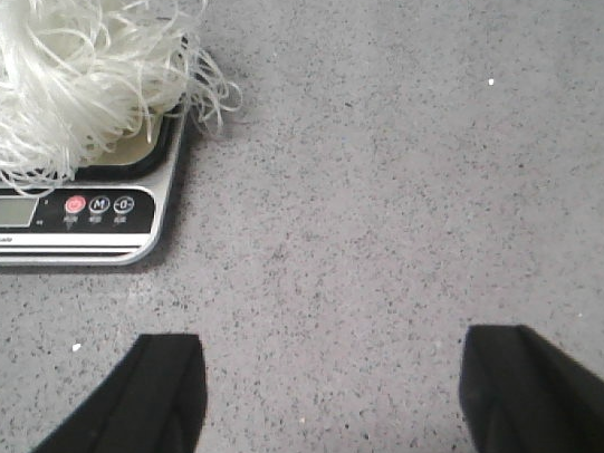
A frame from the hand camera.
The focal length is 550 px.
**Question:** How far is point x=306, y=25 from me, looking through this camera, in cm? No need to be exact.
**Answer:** 45 centimetres.

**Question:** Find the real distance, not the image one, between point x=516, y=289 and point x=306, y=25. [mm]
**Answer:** 276 millimetres.

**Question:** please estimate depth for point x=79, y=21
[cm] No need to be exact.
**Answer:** 32 centimetres.

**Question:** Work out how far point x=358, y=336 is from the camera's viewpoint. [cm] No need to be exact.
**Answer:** 30 centimetres.

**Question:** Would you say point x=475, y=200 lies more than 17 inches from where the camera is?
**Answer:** No.

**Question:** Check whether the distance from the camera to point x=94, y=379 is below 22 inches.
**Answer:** Yes.

